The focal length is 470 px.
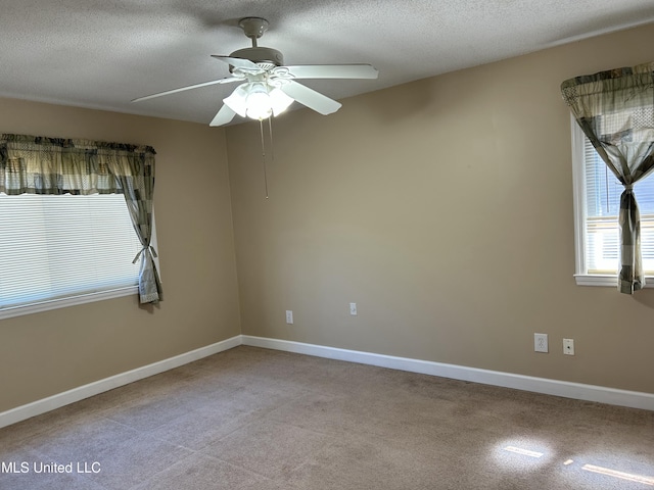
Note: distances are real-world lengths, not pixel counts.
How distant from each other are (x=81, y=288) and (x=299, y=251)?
1.88 m

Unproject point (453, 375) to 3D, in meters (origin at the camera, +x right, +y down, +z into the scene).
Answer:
(0.98, 1.01, 3.63)

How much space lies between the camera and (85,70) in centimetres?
294

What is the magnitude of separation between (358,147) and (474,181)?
3.43 ft

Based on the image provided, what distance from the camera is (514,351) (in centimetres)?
335

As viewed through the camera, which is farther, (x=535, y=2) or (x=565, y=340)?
(x=565, y=340)

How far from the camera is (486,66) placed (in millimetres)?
3293

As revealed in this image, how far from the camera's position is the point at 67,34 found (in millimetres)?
2381

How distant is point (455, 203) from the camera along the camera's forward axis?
351 cm

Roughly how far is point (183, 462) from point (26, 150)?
2.47 metres

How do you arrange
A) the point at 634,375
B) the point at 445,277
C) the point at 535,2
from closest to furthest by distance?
the point at 535,2, the point at 634,375, the point at 445,277

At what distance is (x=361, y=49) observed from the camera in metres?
2.86

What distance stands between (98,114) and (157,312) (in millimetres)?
1776

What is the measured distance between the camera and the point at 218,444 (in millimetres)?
2814

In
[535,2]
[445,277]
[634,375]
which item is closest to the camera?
[535,2]

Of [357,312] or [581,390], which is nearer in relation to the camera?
[581,390]

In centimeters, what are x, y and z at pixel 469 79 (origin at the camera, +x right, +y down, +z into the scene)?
(103, -120, 337)

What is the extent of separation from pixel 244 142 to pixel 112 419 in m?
2.77

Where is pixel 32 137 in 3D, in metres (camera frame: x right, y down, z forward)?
(-2.15, -0.79, 3.41)

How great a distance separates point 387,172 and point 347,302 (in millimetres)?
1210

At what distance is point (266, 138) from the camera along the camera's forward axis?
179 inches

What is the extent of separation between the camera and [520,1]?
2.31 m

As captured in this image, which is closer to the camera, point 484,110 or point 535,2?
point 535,2
